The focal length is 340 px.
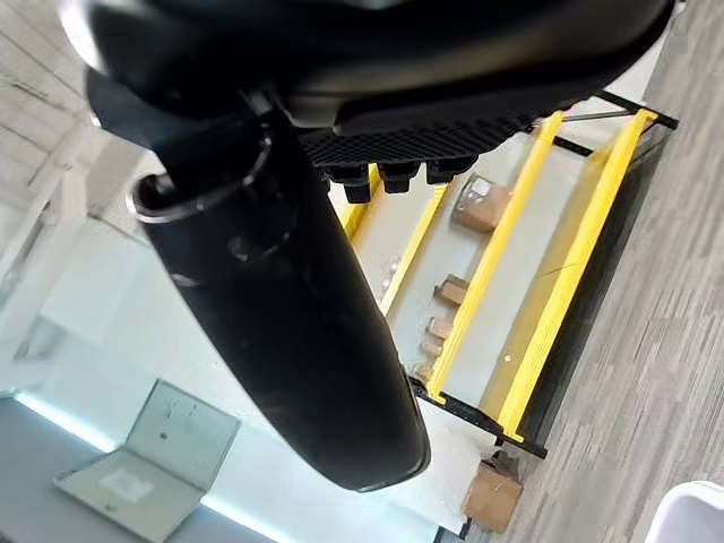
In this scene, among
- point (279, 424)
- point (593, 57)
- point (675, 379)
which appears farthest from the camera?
point (675, 379)

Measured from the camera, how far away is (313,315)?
6.2 cm

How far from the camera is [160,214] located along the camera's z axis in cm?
5.2

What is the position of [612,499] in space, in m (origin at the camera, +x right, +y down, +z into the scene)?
(0.842, 0.730, 1.140)

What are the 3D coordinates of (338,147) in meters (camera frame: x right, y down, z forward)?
(-0.004, -0.027, 0.068)

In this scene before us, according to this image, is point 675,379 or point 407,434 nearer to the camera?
point 407,434

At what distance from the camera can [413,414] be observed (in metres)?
0.09

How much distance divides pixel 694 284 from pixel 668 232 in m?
0.32

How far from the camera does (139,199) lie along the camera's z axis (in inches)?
2.17

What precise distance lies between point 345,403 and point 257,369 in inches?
0.80

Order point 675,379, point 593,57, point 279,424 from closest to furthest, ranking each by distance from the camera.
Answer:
point 593,57 < point 279,424 < point 675,379

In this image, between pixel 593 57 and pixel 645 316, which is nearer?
pixel 593 57

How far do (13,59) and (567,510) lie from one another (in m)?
2.85

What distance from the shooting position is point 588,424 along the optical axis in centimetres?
137.2

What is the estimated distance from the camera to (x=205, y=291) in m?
0.06

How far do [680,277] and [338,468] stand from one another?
67.06 inches

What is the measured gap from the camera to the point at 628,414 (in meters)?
1.24

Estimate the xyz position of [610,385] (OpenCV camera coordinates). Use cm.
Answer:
(99.4, 41.3, 136.7)

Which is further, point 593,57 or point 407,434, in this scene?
point 407,434

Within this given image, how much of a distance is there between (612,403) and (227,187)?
1.68 meters

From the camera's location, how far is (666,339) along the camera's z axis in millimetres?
1223

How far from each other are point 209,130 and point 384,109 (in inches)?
1.03

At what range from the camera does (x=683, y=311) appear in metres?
1.21
